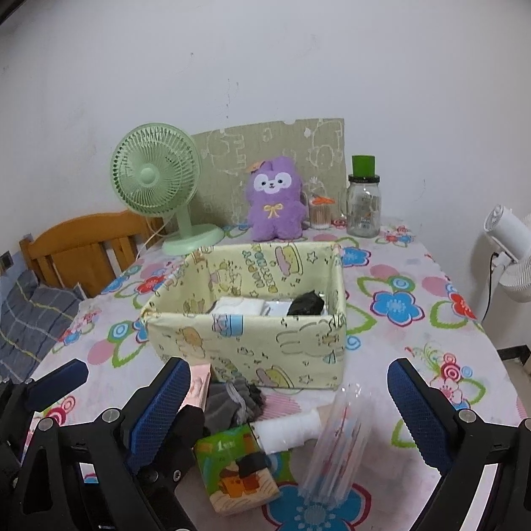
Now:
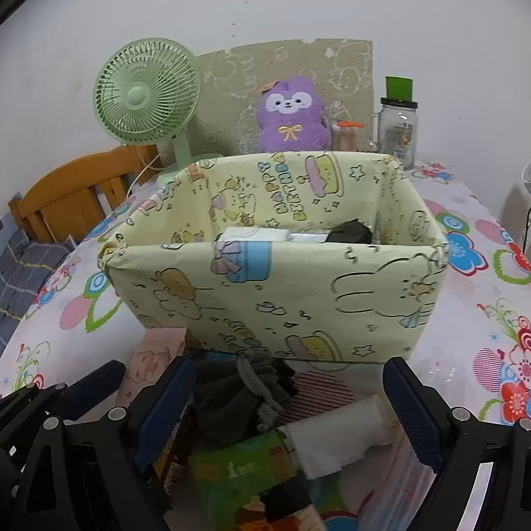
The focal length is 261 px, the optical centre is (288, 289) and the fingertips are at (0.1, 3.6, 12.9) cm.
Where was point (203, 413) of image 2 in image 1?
[206, 414]
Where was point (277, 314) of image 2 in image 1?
[249, 355]
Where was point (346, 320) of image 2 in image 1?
[289, 358]
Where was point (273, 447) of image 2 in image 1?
[246, 433]
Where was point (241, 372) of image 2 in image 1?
[228, 390]
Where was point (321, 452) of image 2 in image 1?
[276, 439]
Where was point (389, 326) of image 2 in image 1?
[316, 362]
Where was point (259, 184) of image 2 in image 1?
[243, 266]
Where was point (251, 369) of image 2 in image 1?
[234, 388]
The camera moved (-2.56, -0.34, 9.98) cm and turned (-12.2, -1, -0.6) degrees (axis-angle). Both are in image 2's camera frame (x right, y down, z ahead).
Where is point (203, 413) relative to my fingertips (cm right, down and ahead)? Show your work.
In image 1: (206, 414)
Lens distortion: too large to triangulate
Depth by eye ≈ 12.5 cm
Right of the camera ≈ -4.6 cm
Down from the camera ≈ 6.8 cm
From the fingertips = (right, down, depth) - fingertips = (-4.6, 6.8, 12.5) - (0.1, 3.6, 12.9) = (-4.7, 3.2, -0.4) cm
Would closing now pinch that exact spot? no
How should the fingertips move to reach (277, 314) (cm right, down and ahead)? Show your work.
In image 1: (249, 355)
Lens distortion: small
Without the rotation = (249, 355) rotated by (12.2, 1, 0.6) degrees = (254, 298)
Shift in x = 254 - 277 = -23 px
Pixels from centre = 254 - 288 = -34 px
Depth = (focal length × move right - pixels from centre × move ahead) / shift = (261 × (-2.56) - (-34) × 9.98) / (-23) = (-668.16 - (-339.32)) / (-23) = -328.84 / (-23) = 14.3 cm
Right of the camera = (x - centre x) × depth / focal length = (277 - 288) × 14.3 / 261 = -0.6 cm
Down from the camera = (y - centre y) × depth / focal length = (314 - 289) × 14.3 / 261 = 1.4 cm
From the fingertips = (right, down, depth) - fingertips = (-0.6, 1.4, 14.3) - (0.1, 3.6, 12.9) = (-0.7, -2.2, 1.4) cm
Would closing now pinch that exact spot? no
